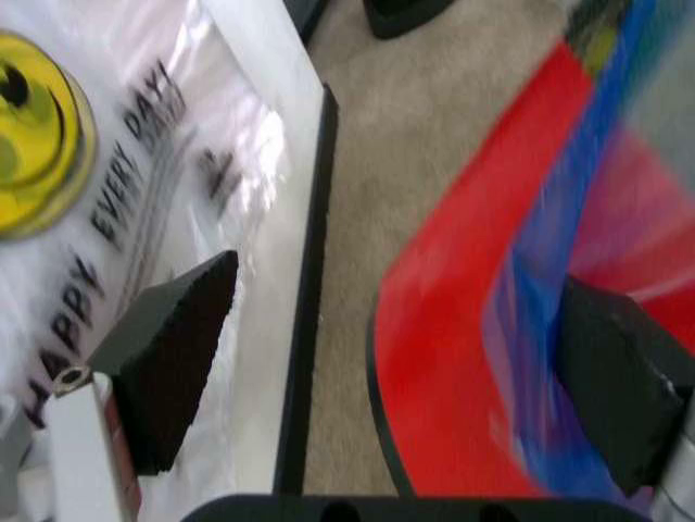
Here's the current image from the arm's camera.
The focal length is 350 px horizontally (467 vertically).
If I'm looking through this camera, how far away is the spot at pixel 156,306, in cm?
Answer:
8.9
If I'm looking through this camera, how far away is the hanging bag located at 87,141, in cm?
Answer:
22.6
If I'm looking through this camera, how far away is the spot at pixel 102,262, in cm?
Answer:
21.5
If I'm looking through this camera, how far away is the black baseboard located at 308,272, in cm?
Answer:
53.5
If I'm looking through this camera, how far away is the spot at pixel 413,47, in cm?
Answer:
73.1
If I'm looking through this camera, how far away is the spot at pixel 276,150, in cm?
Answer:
35.6
